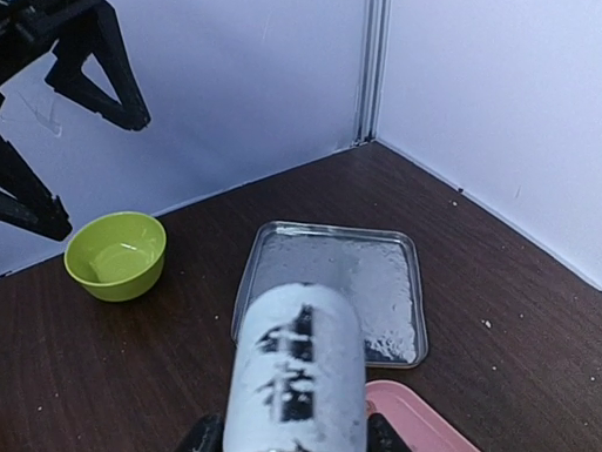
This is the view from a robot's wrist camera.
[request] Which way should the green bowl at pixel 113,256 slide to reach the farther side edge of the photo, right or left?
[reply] right
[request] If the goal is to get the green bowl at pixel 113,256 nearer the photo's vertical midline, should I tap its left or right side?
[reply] left
